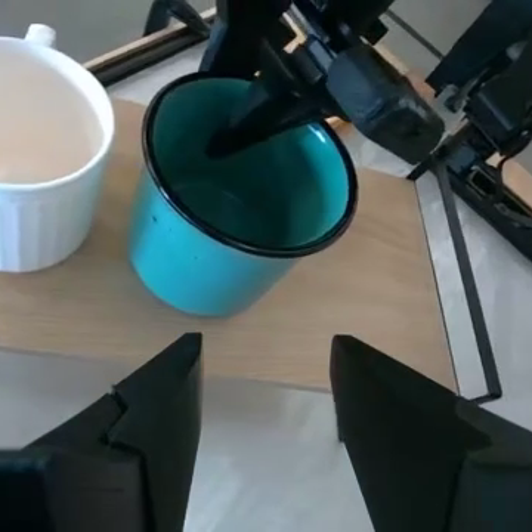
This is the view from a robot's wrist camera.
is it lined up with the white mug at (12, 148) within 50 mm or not no
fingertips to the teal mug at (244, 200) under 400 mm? yes
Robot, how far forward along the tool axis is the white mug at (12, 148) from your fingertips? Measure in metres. 0.163 m forward.
